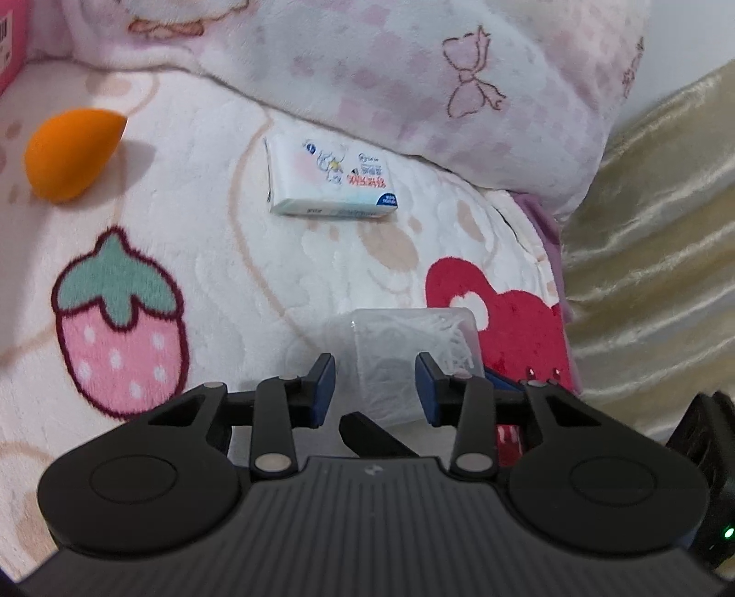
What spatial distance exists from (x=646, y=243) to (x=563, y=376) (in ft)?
1.522

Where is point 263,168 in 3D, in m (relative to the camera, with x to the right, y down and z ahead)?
(-0.061, -0.066, 0.182)

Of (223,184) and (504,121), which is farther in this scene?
(504,121)

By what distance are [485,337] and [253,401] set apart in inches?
7.31

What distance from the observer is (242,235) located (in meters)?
0.161

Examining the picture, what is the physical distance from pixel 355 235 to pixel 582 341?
1.823ft

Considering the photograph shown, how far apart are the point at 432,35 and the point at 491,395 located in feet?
0.733

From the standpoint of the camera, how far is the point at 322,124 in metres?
0.220

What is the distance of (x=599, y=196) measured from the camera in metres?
0.583

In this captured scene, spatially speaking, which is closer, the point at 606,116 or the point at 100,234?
the point at 100,234

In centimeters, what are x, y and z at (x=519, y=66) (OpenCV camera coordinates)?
(11.9, -17.5, 21.6)

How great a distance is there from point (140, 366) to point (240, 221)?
0.284ft

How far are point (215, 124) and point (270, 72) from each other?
50mm

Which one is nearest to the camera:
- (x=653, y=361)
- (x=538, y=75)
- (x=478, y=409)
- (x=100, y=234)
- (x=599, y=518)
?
(x=599, y=518)

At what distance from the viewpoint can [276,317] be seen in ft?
0.513

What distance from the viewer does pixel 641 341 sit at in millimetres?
447

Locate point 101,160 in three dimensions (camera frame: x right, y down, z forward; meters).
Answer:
(-0.119, -0.055, 0.109)

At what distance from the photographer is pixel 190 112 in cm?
16.2

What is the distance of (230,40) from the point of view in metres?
0.156

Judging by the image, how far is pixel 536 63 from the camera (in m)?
0.220

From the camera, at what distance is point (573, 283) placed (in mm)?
645

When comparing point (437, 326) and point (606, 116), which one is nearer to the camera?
point (437, 326)

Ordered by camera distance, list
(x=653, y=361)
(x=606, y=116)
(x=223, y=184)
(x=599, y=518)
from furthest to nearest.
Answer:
(x=653, y=361) > (x=606, y=116) > (x=223, y=184) > (x=599, y=518)
